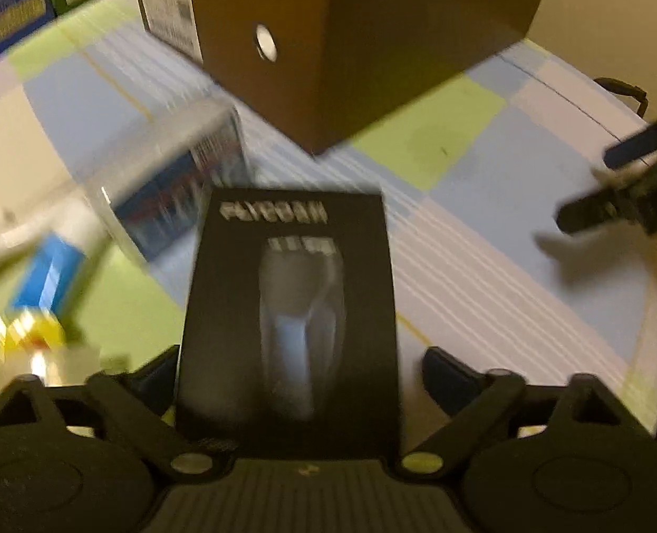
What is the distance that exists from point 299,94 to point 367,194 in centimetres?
8.3

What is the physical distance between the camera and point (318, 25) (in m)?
0.154

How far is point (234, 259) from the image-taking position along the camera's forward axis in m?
0.142

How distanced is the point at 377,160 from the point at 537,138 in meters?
0.143

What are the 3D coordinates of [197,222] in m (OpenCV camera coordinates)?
(-0.069, -0.023, 0.201)

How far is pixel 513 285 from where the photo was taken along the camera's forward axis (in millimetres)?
204

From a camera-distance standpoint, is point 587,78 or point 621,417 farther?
point 587,78

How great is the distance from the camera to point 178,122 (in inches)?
6.64

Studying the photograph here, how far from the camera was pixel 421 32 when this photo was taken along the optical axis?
20.4cm

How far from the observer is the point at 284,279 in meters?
0.139

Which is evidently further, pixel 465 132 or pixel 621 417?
pixel 465 132

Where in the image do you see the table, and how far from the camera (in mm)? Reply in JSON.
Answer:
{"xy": [496, 256], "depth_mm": 212}

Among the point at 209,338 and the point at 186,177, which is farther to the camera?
the point at 186,177

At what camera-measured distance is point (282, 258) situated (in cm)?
14.3

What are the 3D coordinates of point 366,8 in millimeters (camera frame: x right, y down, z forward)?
(20, -122, 157)

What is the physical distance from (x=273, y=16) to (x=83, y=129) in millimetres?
167

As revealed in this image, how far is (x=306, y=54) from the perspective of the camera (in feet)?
0.574

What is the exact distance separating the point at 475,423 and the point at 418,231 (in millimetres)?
152

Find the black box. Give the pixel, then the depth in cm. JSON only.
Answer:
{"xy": [290, 309], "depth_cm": 13.4}
